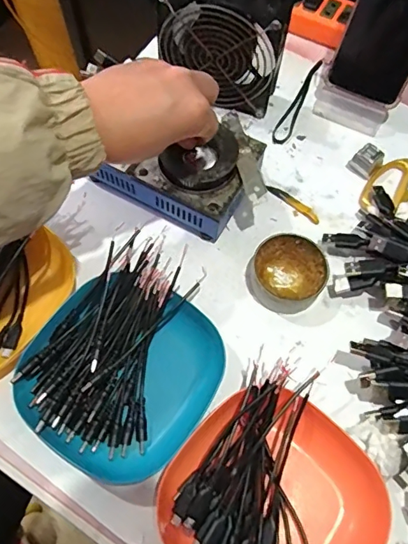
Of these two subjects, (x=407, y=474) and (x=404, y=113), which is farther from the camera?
(x=404, y=113)

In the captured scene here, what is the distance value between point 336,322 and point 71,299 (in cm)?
22.2

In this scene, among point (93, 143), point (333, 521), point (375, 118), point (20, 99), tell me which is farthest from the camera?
point (375, 118)

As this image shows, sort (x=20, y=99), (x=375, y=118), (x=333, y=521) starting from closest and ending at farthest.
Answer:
(x=20, y=99)
(x=333, y=521)
(x=375, y=118)

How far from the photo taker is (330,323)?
0.414 metres

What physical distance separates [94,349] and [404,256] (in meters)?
0.262

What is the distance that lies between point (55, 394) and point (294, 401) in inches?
6.82

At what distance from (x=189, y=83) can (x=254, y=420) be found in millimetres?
242

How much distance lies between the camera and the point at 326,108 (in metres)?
0.514

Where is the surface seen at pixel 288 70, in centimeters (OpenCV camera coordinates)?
(9.6, -22.9, 53.8)

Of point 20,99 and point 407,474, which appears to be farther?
point 407,474

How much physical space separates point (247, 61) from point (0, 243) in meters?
0.294

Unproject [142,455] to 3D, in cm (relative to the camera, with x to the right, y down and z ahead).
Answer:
(-4.5, 13.5, 36.1)

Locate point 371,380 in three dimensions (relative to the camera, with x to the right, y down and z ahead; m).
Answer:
(0.126, 0.082, 0.367)

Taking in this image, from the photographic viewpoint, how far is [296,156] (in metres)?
0.487

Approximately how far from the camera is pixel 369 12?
0.517 meters

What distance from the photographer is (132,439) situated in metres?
0.364

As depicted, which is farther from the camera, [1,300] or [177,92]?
[1,300]

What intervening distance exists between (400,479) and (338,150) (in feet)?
1.003

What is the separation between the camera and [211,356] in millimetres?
382

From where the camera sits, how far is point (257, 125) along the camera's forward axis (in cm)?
49.9

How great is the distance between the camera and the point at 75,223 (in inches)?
17.54

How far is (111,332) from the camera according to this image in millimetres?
378
